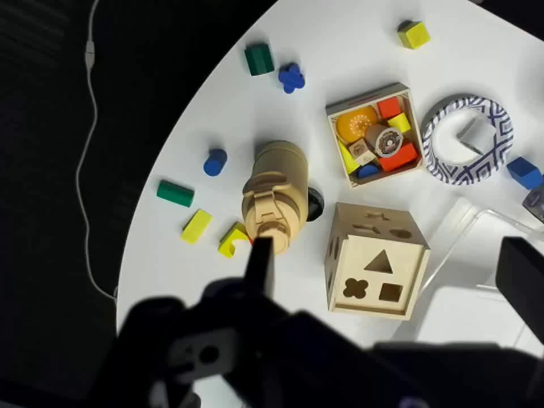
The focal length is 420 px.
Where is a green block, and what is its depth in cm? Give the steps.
Position in the image: (174, 193)
Edge pixels: (158, 187), (192, 199)
Size in pixels = √((192 - 158)² + (199 - 187)²) = 36 px
True size ≈ 6.2 cm
Depth = focal length × true size / size in pixels = 420 × 6.2 / 36 = 72.3 cm
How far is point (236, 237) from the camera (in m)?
0.76
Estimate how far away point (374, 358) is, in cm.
8.1
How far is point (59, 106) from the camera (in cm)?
138.2
